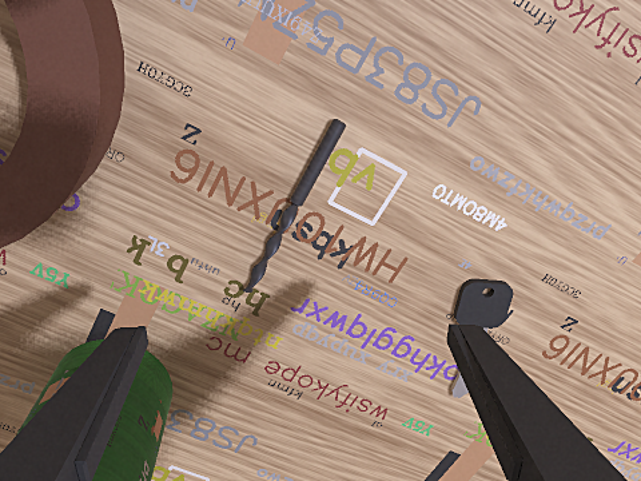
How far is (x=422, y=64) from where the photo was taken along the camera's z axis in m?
0.158

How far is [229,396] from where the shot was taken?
0.204 meters

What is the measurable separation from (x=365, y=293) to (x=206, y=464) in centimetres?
10.2

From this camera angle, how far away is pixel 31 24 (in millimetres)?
123

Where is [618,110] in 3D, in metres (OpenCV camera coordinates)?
(0.092, -0.040, 0.168)

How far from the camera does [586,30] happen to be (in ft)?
0.517

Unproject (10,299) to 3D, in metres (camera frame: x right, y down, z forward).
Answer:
(-0.108, 0.021, 0.179)

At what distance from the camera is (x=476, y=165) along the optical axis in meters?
0.172

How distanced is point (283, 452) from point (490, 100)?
15.6 cm

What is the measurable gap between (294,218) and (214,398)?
0.271ft

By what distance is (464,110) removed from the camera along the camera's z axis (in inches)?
6.47

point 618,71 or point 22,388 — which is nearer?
point 618,71

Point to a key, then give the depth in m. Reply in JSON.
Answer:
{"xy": [481, 311], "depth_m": 0.192}

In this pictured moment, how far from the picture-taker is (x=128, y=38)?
0.485ft

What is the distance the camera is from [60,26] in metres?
0.123

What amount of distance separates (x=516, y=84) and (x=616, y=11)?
3.3 centimetres
